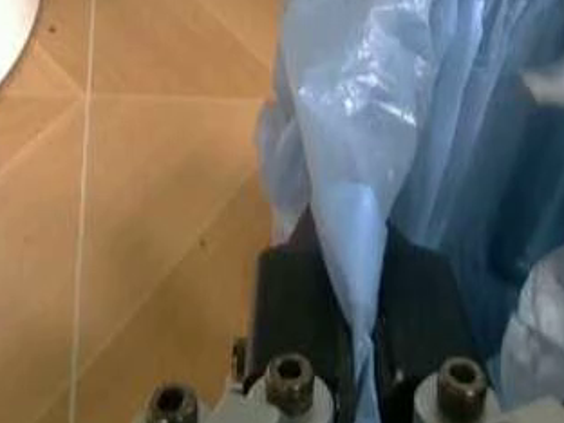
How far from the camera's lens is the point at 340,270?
100 millimetres

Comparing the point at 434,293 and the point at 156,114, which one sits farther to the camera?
the point at 156,114

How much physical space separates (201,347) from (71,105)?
200 millimetres

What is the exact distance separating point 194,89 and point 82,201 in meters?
0.129

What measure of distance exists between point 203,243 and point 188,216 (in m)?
0.022

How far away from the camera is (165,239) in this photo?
47.1 cm

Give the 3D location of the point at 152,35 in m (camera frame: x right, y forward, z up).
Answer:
(-0.121, 0.556, 0.124)

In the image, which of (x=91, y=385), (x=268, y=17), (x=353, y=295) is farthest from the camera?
(x=268, y=17)

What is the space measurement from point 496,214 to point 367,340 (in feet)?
0.484

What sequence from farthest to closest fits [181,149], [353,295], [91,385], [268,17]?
[268,17], [181,149], [91,385], [353,295]

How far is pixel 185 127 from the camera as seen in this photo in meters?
0.519

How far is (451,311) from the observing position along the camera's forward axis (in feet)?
0.345

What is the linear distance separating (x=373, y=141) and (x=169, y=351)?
35.5 centimetres

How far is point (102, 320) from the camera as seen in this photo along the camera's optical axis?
1.425ft

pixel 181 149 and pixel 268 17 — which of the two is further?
pixel 268 17

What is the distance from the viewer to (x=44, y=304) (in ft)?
1.413

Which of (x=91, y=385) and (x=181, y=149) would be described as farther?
(x=181, y=149)

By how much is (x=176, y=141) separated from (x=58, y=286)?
136 millimetres

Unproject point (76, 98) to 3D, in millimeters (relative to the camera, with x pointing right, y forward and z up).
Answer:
(-177, 512, 73)

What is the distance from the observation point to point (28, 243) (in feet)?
1.473

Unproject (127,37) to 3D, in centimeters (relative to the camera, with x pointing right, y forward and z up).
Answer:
(-14.3, 55.0, 12.1)

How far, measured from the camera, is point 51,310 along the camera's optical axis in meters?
0.431

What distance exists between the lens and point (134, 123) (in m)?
0.511
